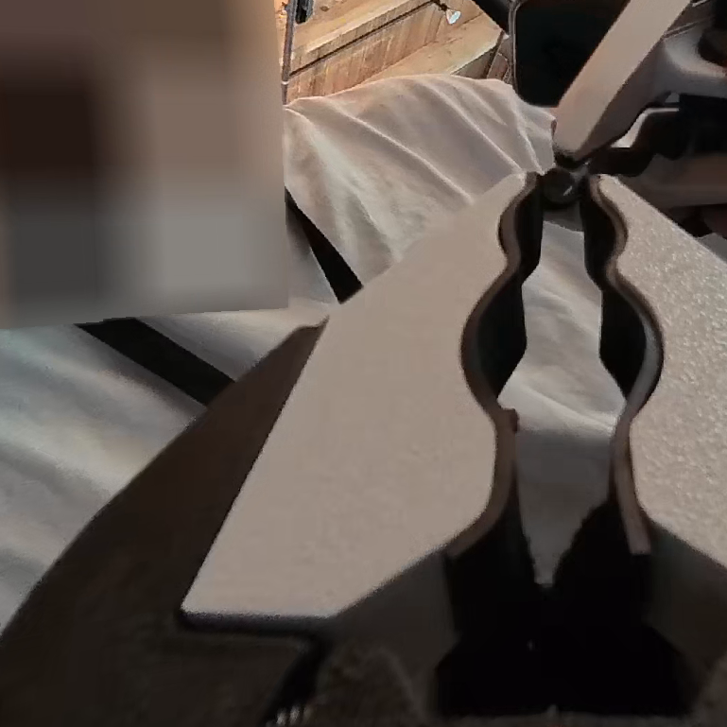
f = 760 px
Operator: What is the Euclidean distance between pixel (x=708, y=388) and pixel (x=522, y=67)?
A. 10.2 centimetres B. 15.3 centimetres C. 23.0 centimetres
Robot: C
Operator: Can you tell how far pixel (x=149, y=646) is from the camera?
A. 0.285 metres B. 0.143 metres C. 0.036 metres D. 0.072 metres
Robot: D
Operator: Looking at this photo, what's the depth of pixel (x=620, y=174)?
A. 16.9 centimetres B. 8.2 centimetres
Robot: A
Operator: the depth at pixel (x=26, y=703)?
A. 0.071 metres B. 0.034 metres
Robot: A
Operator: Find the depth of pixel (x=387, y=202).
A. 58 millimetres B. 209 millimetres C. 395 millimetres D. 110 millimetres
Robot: C
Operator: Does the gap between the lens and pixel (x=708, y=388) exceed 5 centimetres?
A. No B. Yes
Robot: B
